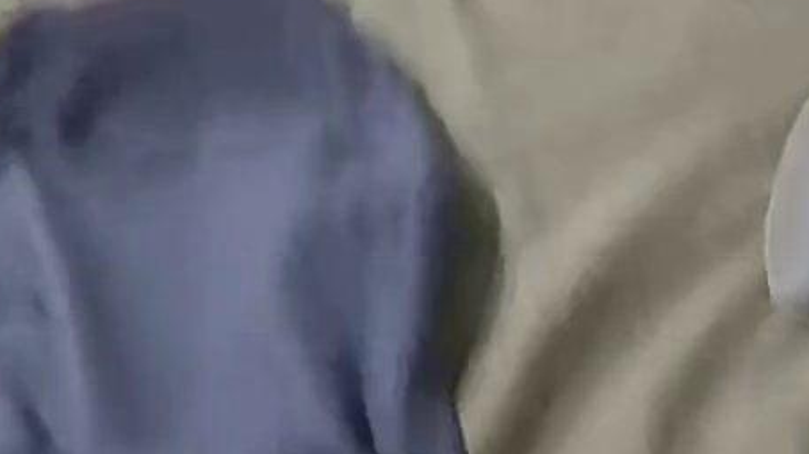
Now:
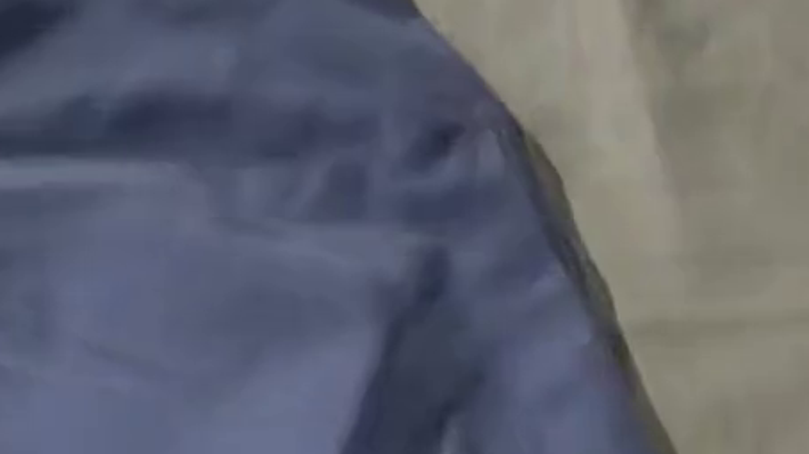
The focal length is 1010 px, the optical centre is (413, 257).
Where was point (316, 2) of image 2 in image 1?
[321, 49]
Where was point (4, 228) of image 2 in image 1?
[205, 150]
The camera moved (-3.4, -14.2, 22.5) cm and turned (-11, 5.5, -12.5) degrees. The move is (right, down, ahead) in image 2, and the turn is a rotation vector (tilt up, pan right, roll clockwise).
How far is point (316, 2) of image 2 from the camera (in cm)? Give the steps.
Same point in image 1: (321, 49)
Lens distortion: small
With the camera's turn undone = (321, 49) rotated by (11, -5.5, 12.5) degrees = (287, -194)
Disparity in y = -194 - 2 = -196 px
Pixels from centre = -194 - 257 = -451 px
Depth = (focal length * move down - pixels from centre * move ahead) / disparity = (1010 * (-14.2) - (-451) * 22.5) / (-196) = (-14342 - (-10147.5)) / (-196) = -4194.5 / (-196) = 21.4 cm
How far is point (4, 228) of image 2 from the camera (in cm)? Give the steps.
Same point in image 1: (205, 150)
Lens distortion: too large to triangulate
Estimated depth ~ 17.3 cm
